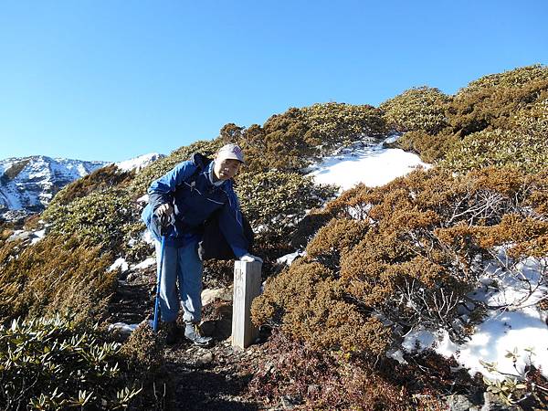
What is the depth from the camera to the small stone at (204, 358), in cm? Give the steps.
Opposite edges: (195, 365), (213, 355)
Real span across the view ≈ 22.2 cm
Span in pixels = sqrt((213 - 195)^2 + (365 - 355)^2) = 21 px
Focal length ≈ 340 px
Depth = focal length * real span / span in pixels = 340 * 22.2 / 21 = 359.4 cm
